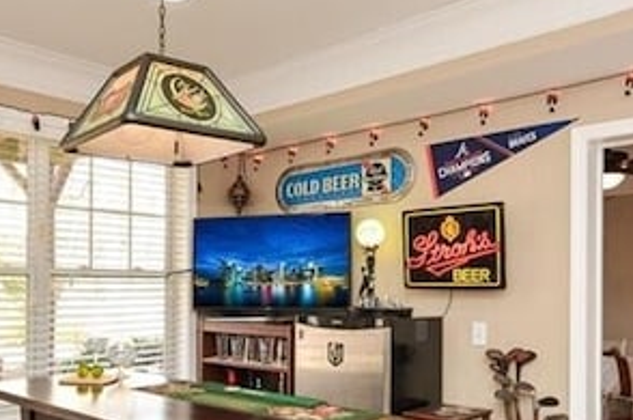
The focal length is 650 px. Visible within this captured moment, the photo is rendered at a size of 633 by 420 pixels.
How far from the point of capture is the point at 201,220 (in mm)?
4460

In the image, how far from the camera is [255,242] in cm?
427

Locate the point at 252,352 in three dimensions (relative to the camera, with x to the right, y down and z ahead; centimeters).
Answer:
(-42, 93, 413)

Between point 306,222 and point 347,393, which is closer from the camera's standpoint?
point 347,393

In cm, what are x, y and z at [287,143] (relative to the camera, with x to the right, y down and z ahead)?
(-21, -43, 445)

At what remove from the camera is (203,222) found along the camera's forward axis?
14.6 ft

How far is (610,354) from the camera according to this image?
21.1 feet

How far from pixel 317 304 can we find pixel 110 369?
160 centimetres

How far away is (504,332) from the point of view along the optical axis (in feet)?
11.2

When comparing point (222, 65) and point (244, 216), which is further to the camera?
point (244, 216)

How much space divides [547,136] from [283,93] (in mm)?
1454

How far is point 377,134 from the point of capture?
406 cm

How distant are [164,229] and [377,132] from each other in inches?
61.5

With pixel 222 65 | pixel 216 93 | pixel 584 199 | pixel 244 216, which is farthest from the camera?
pixel 244 216

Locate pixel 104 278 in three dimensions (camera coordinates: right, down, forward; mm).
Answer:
(-1345, 439, 4001)

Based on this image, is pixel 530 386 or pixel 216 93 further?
pixel 530 386

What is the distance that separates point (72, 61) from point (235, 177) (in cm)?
147

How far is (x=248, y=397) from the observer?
2.23m

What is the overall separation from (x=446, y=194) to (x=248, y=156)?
163 cm

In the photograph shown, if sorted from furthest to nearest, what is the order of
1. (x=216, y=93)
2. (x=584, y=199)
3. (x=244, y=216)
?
1. (x=244, y=216)
2. (x=584, y=199)
3. (x=216, y=93)

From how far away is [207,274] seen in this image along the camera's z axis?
4.36m

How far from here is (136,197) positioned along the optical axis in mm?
4279

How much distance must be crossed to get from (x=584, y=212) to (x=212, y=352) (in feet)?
8.07
